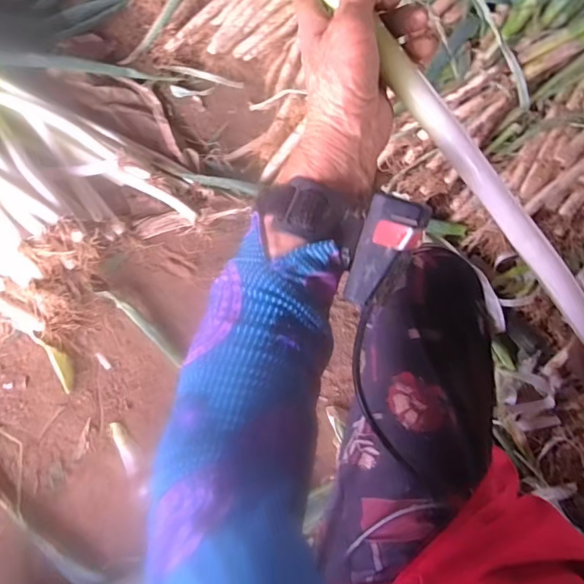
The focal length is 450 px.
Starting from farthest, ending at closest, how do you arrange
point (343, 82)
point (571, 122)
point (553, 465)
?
point (571, 122)
point (553, 465)
point (343, 82)

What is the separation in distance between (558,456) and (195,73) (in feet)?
3.332

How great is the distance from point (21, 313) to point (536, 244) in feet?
2.518

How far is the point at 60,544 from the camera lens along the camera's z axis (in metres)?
0.691

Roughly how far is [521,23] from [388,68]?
72.9 centimetres

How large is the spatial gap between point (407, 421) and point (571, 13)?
2.862 feet

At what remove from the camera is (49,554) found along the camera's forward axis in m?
0.686

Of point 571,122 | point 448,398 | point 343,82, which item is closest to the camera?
point 343,82

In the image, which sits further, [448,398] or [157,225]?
[157,225]

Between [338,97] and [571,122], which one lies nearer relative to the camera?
[338,97]

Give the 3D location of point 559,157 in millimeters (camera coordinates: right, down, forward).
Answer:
(470, -242, 802)

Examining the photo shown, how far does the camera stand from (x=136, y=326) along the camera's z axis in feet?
2.652

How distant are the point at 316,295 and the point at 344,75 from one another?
0.434 ft

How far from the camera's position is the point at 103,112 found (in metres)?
0.900

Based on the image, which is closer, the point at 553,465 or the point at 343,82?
the point at 343,82

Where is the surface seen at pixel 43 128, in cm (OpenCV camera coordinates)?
(-47.1, -31.3, 82.4)

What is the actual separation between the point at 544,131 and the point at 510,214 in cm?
63.7

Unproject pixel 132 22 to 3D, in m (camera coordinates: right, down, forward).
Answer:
(-0.381, -0.645, 1.021)

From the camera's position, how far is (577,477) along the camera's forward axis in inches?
29.13

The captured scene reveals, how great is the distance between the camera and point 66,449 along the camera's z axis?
0.735 metres

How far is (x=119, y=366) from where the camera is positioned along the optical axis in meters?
0.789

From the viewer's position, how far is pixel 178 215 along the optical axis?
86.3cm

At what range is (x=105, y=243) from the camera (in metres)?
0.832
